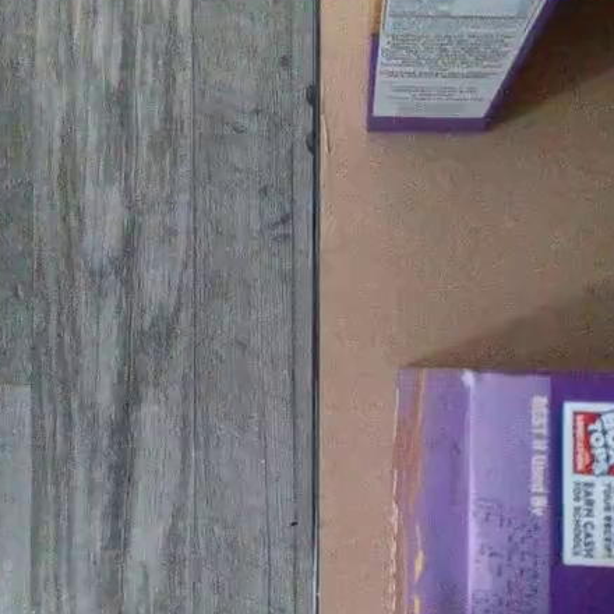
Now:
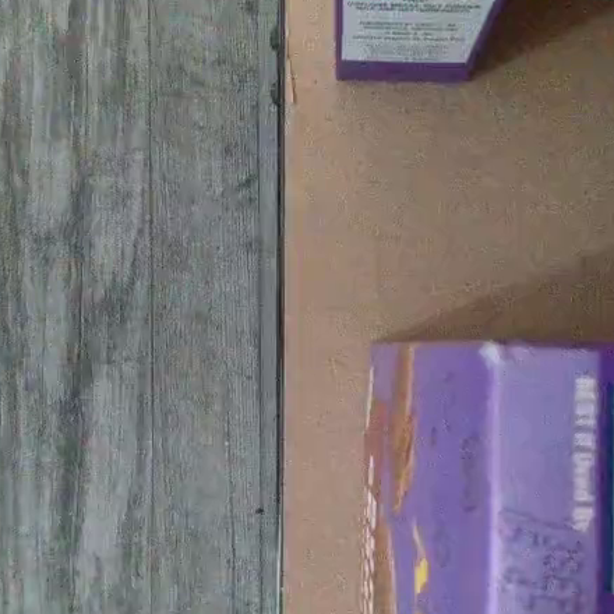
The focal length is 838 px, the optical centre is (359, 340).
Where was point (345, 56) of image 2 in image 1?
[376, 113]
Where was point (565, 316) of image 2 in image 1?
[576, 343]
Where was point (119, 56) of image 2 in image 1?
[166, 107]
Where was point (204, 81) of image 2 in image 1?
[243, 129]
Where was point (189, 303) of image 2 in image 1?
[228, 331]
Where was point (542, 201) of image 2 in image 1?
[553, 239]
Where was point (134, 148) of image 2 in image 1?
[180, 189]
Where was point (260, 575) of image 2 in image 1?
[293, 584]
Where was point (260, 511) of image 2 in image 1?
[294, 523]
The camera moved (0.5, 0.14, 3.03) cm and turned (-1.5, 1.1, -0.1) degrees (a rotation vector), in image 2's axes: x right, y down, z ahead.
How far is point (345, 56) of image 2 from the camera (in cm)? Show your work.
Match in image 1: (376, 113)
Lens distortion: small
Without the rotation = (376, 113) rotated by (1.5, -1.1, 0.1) degrees = (360, 89)
Shift in y = 89 - 56 = 33 px
Pixels from centre = 89 - 340 = -251 px
Depth = (focal length · move down - pixels from centre · move ahead) / shift = (838 · 0.14 - (-251) · 3.03) / 33 = (117.32 - (-760.53)) / 33 = 877.85 / 33 = 26.6 cm
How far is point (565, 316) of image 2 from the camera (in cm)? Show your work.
Match in image 1: (576, 343)
Lens distortion: small
Without the rotation = (576, 343) rotated by (1.5, -1.1, 0.1) degrees = (559, 321)
Shift in x = 559 - 565 = -6 px, too small to triangulate
Depth ≈ 30.4 cm
